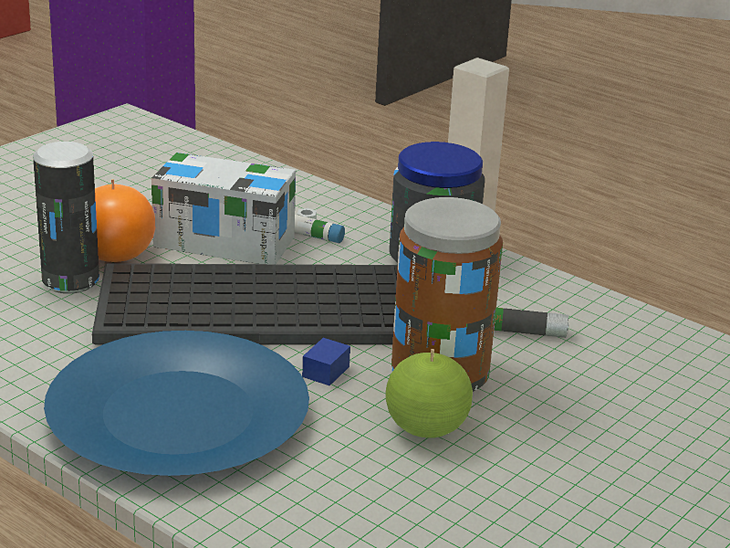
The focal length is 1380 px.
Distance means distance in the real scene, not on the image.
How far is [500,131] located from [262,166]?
130.2 centimetres

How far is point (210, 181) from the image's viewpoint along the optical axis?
133.9cm

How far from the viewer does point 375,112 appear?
149.35 inches

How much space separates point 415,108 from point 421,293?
276.7cm

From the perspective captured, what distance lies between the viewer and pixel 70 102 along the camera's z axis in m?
3.04

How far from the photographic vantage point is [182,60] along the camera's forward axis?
2.91 m

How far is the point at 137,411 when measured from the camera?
43.84 inches

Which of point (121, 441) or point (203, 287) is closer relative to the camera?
point (121, 441)

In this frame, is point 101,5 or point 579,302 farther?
point 101,5

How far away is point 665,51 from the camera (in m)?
4.37

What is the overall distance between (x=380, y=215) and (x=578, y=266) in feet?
5.37

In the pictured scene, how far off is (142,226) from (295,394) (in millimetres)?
284

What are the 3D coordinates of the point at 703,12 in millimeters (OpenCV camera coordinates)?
(1148, -888, 4697)

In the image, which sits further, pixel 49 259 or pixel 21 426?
pixel 49 259

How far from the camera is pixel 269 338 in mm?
1217

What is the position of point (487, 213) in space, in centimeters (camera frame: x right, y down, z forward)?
(10.0, -5.0, 112.8)

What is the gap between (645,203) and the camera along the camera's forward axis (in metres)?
3.35
